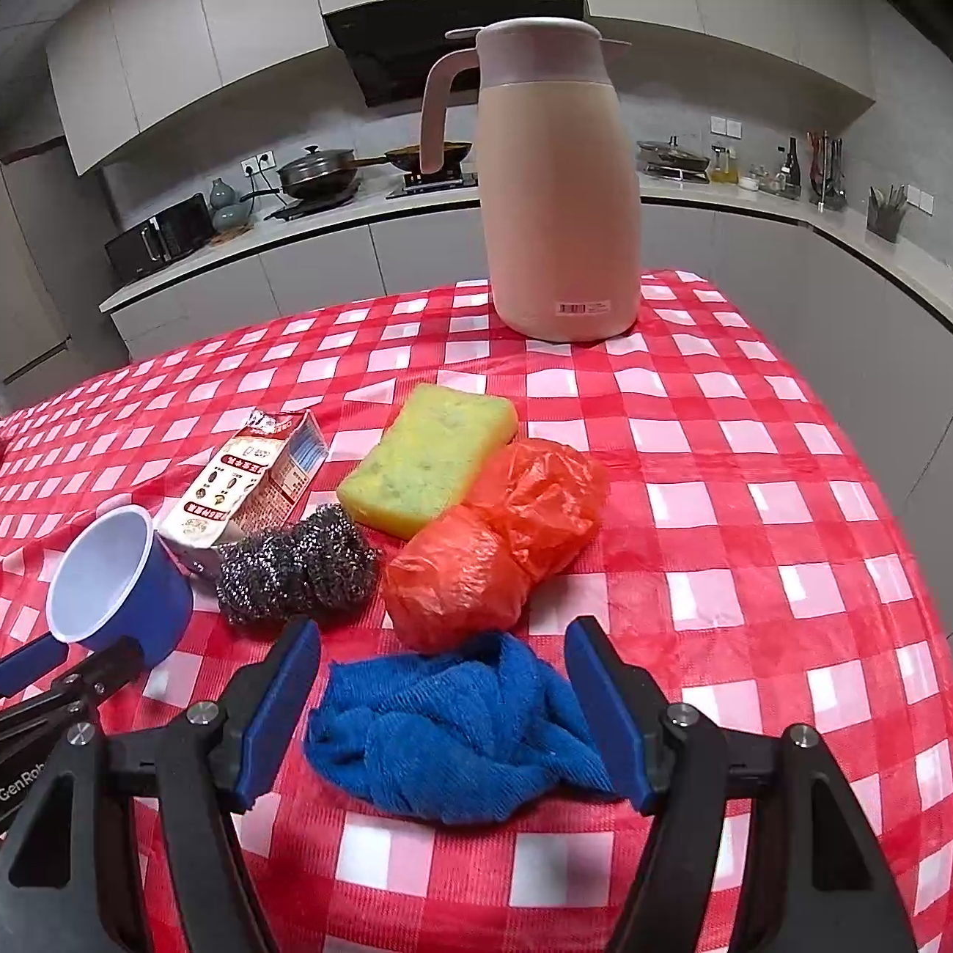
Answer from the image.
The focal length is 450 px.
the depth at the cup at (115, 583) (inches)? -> Close to 8.7 inches.
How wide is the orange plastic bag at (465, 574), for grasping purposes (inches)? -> I'd put it at 1.6 inches.
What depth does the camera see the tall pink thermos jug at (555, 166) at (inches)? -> Its depth is about 8.9 inches.
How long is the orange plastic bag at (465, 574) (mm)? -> 97 millimetres or so.
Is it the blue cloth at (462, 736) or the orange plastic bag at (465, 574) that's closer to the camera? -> It's the blue cloth.
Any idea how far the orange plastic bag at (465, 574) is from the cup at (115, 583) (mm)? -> I get 223 millimetres.
